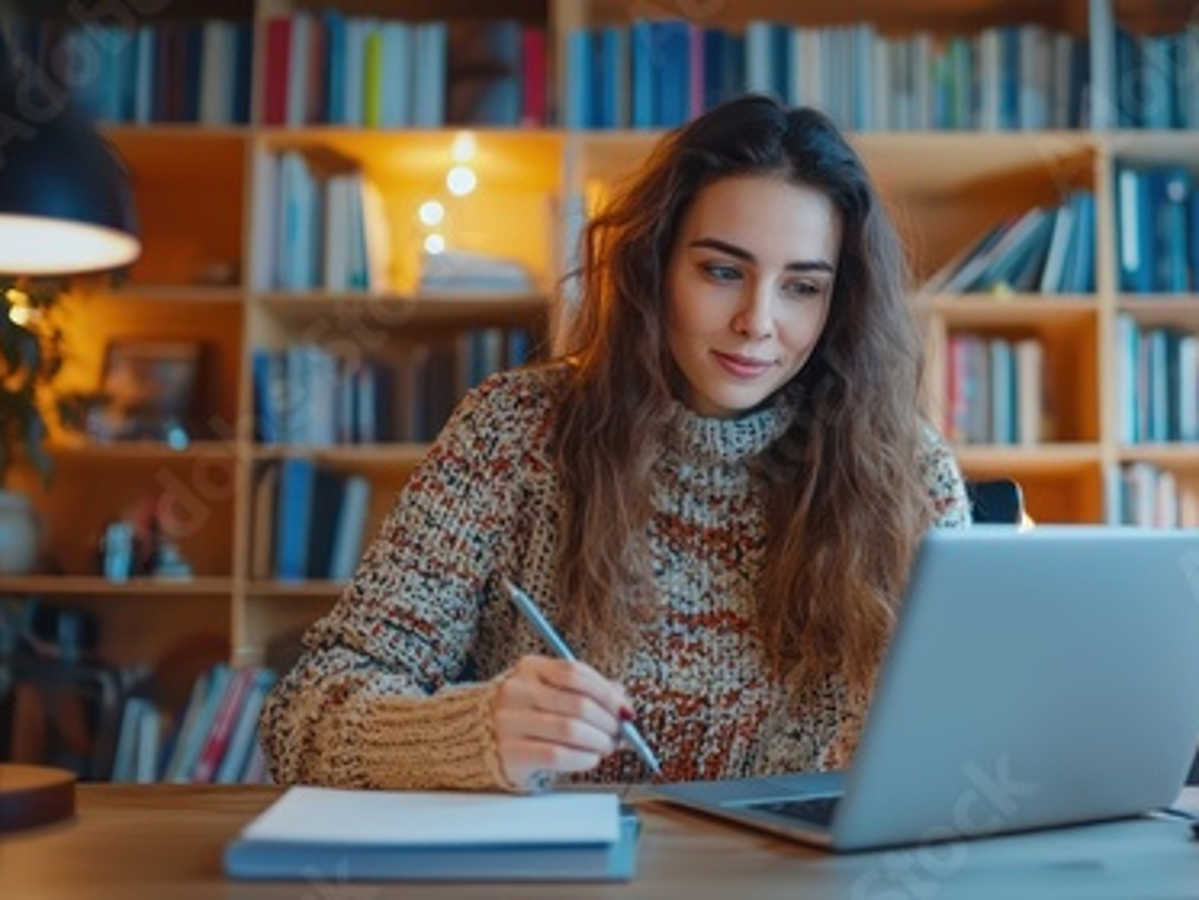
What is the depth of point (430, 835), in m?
0.833
